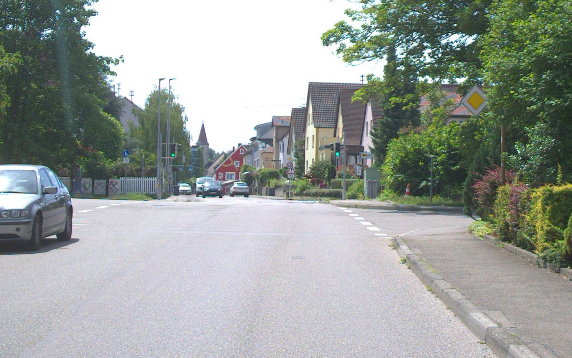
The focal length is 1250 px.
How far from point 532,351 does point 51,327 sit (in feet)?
14.5

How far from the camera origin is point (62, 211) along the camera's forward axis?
69.5 ft

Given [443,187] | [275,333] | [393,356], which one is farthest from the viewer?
[443,187]

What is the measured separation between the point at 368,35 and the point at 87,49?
2461cm

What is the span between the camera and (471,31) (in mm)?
47170

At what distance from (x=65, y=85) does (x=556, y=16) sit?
5115 cm

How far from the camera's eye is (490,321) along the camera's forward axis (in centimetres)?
1070

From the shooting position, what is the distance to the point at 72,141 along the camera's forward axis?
64.1m

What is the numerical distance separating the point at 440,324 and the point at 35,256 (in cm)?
926

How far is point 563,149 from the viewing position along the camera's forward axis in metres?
16.6

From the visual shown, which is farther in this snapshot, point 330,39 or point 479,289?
point 330,39

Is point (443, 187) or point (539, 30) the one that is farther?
point (443, 187)

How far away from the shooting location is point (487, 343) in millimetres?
10282

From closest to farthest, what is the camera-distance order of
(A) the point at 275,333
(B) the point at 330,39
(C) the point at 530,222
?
(A) the point at 275,333
(C) the point at 530,222
(B) the point at 330,39

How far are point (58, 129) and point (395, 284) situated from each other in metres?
51.3

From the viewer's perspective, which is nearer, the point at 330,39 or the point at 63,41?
the point at 330,39

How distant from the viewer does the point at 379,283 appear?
49.6 feet

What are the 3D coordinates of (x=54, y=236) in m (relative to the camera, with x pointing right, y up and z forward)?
(-3.85, -0.95, 20.80)

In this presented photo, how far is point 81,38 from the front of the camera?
6357 cm

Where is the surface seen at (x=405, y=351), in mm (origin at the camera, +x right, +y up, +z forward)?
(940, -1343, 9793)

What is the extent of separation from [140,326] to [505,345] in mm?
3421

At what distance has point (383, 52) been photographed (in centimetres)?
4524

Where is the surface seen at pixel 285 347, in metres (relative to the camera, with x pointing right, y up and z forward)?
(-0.01, -1.33, 9.96)
